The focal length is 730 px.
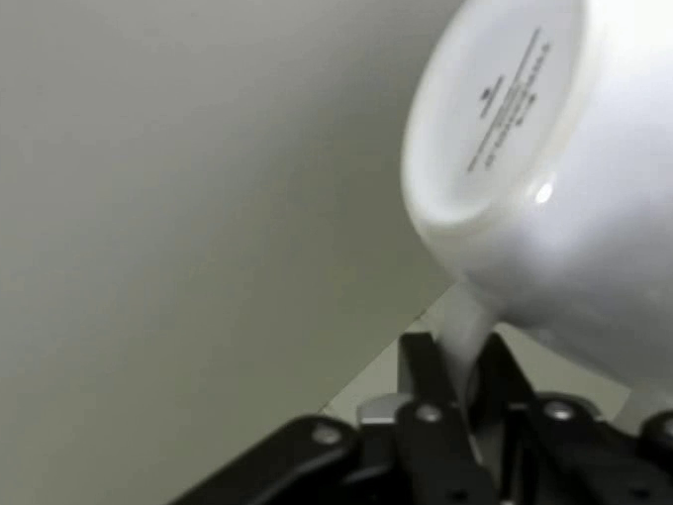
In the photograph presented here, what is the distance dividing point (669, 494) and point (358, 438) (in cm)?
4.9

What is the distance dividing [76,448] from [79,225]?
0.090 metres

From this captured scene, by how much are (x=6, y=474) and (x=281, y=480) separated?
127 mm

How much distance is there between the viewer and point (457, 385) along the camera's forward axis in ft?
0.527

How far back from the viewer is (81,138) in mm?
142

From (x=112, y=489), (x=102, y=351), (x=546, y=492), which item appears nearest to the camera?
(x=546, y=492)

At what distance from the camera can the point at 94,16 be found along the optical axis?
0.127 metres

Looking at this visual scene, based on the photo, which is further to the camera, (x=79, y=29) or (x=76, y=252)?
(x=76, y=252)

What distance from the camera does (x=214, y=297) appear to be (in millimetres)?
212

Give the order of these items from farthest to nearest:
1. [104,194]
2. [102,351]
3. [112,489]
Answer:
1. [112,489]
2. [102,351]
3. [104,194]

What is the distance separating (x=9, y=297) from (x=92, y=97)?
1.96 inches

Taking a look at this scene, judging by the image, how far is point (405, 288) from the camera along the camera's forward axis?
317mm

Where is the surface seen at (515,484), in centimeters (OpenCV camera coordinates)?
(3.3, 4.4, 13.5)

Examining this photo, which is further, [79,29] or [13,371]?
[13,371]

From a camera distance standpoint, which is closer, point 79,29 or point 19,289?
point 79,29

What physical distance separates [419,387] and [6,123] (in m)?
0.090

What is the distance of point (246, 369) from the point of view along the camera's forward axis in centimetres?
26.0

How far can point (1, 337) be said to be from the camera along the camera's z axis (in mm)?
163

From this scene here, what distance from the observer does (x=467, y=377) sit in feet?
0.524

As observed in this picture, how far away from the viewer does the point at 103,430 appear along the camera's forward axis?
21.8cm

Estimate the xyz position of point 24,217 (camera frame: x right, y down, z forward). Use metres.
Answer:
(-0.062, -0.007, 0.145)

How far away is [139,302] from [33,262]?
3.9 cm

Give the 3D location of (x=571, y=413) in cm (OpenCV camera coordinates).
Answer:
(4.2, 2.9, 12.9)
